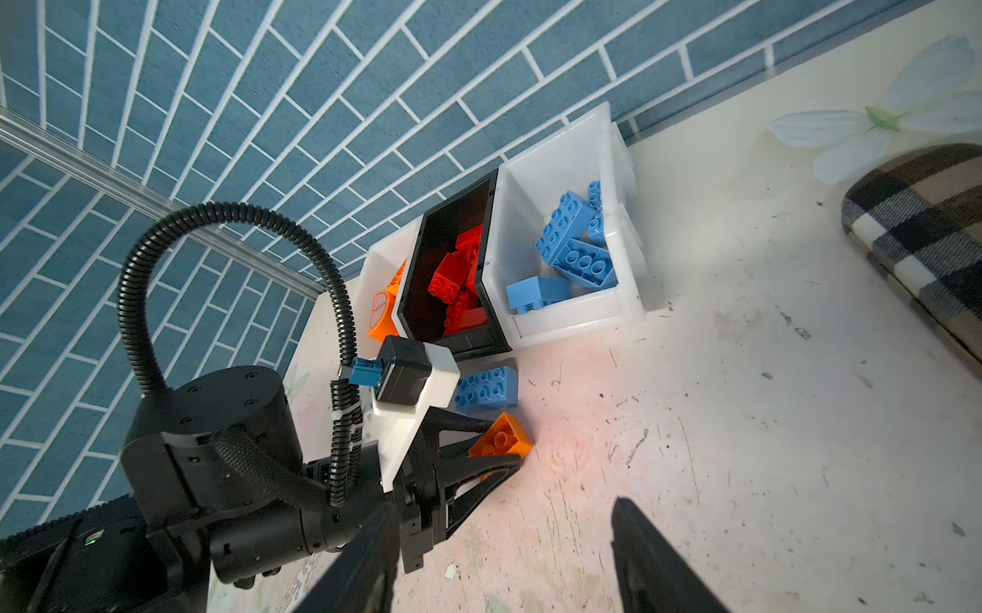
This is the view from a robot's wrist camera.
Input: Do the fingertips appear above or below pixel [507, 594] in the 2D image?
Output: above
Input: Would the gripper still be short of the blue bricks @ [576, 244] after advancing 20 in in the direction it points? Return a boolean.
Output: false
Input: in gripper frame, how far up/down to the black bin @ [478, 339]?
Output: down 3.3 in
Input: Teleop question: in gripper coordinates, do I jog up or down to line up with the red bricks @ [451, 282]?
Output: down
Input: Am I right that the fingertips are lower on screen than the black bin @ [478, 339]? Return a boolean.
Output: true
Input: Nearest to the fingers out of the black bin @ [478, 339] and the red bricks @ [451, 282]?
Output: black bin
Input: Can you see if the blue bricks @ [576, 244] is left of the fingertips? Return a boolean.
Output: false
